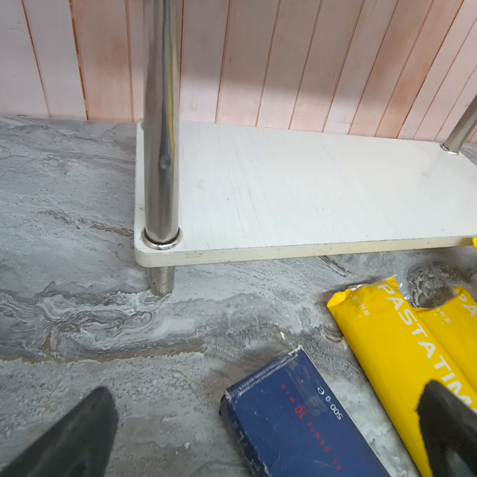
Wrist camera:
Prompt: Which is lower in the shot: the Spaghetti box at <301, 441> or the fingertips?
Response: The Spaghetti box at <301, 441> is lower in the shot.

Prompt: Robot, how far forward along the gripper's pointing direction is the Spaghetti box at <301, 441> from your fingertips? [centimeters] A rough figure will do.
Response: Approximately 6 centimeters.

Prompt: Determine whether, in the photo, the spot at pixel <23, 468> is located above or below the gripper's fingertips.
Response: In the photo, the spot at pixel <23, 468> is below the gripper's fingertips.

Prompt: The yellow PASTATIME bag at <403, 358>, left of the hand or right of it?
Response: Right, as far as I can tell.

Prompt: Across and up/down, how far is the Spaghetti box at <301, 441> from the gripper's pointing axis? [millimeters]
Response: The alignment correction needed for the Spaghetti box at <301, 441> in the gripper frame is 24 millimeters to the right and 115 millimeters down.

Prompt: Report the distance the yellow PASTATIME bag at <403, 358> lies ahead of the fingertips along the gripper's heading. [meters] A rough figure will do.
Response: It's 0.13 meters.

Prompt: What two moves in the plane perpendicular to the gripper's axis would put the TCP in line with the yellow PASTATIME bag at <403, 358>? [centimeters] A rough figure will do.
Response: The alignment correction needed for the yellow PASTATIME bag at <403, 358> in the gripper's own frame is 12 centimeters to the right and 13 centimeters down.

